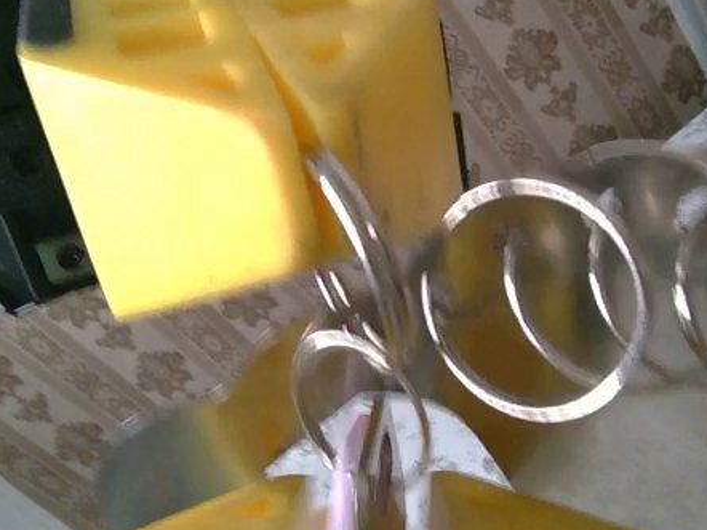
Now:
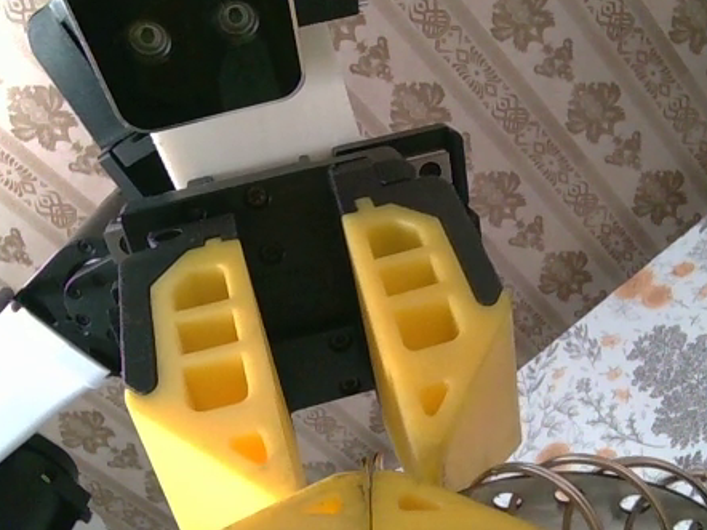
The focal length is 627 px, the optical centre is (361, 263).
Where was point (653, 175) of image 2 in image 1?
[587, 128]
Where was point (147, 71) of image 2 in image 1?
moved
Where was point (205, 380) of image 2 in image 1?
moved
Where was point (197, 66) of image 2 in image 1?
moved
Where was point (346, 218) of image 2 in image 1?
moved
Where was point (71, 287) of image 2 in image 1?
moved
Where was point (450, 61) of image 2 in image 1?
out of view
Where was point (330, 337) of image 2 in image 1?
moved
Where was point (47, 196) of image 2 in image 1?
out of view
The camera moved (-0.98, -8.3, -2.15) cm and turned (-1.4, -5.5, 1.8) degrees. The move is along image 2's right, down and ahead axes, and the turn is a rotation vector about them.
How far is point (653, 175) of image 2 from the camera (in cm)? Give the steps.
In image 1: (587, 128)
Lens distortion: small
Without the rotation = (587, 128) rotated by (1.4, 5.5, -1.8) degrees = (654, 98)
Disparity in y = 98 − 175 = -77 px
Pixels from centre = 98 − 263 = -165 px
Depth = (focal length × move down − pixels from centre × move ahead) / disparity = (627 × (-8.3) − (-165) × (-2.15)) / (-77) = (-5204.1 − 354.75) / (-77) = -5558.85 / (-77) = 72.2 cm
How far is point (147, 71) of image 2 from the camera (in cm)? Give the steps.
In image 1: it moved, so can't triangulate
Depth ≈ 13.3 cm
